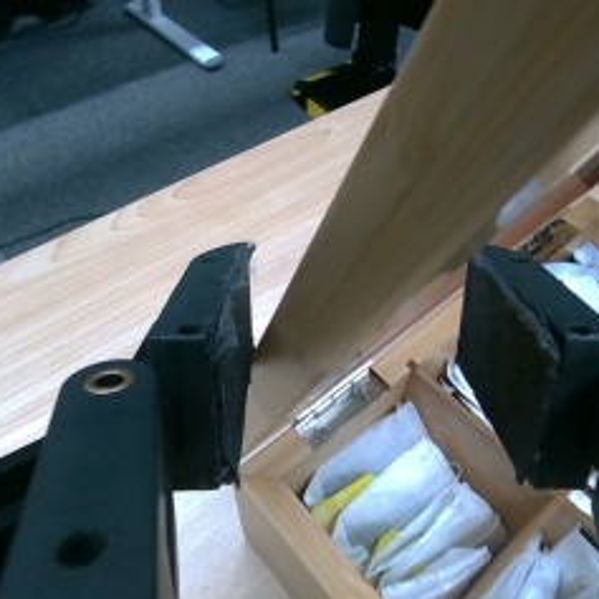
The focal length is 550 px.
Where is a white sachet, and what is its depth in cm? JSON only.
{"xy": [413, 481], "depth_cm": 21.3}
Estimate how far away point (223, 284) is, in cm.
9.6
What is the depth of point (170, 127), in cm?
153.3
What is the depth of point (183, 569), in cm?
23.3
